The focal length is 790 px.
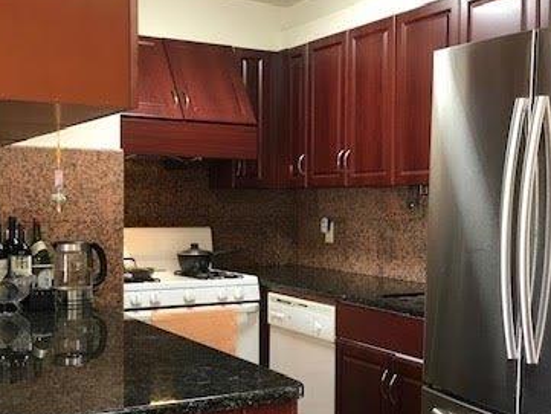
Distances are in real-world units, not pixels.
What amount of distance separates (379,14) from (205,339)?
183 cm

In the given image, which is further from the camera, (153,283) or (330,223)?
(330,223)

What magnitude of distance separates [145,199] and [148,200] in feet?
0.06

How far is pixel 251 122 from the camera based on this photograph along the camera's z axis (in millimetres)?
4357

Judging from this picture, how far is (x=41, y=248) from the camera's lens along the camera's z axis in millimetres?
2838

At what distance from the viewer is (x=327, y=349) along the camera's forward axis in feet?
11.6

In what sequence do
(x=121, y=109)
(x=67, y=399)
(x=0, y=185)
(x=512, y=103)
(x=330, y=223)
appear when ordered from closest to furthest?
(x=67, y=399), (x=121, y=109), (x=512, y=103), (x=0, y=185), (x=330, y=223)

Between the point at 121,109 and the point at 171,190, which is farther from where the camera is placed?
the point at 171,190

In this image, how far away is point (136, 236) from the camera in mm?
4476

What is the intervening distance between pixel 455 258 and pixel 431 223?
166 mm

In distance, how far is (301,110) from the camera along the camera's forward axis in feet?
14.1

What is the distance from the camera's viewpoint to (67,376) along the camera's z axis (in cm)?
170

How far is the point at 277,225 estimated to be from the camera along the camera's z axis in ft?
16.1

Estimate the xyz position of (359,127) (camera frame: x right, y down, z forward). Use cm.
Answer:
(41, -38, 384)

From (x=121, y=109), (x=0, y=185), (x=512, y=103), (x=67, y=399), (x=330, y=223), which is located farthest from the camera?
(x=330, y=223)

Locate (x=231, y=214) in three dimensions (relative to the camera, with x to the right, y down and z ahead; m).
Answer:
(-0.27, 0.05, 4.81)

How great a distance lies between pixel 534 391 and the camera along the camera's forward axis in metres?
2.13

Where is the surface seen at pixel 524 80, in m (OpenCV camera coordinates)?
(0.69, -0.35, 2.19)

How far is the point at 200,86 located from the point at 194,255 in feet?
2.96

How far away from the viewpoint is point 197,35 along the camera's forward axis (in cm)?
445

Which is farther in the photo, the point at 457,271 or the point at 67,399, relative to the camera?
the point at 457,271

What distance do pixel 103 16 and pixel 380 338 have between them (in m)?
1.85

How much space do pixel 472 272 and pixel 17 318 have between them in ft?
4.72
